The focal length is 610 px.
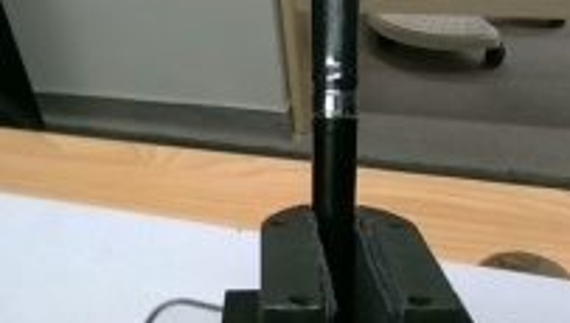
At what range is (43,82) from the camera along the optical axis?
168.4cm

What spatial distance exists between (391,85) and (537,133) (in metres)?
0.423

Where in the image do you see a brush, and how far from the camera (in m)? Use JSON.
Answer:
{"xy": [332, 40], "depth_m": 0.089}

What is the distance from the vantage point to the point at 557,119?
150.4 cm

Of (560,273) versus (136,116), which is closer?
(560,273)

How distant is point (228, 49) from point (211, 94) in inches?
5.37

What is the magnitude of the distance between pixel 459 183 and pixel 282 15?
107.5cm

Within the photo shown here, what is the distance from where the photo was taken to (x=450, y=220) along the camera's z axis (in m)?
0.349

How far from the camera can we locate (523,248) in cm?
32.4

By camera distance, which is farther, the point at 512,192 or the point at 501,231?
the point at 512,192

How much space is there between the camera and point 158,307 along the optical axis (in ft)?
0.943

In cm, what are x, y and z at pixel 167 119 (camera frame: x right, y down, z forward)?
(-31.0, -10.7, 161.8)

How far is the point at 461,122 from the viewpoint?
1.535 metres

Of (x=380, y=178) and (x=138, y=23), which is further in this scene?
(x=138, y=23)

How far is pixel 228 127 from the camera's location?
5.188 ft

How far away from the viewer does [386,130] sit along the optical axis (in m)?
1.536

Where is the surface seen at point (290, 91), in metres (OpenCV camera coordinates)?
(0.013, -0.165, 1.490)

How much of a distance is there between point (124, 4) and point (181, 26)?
14.4 cm
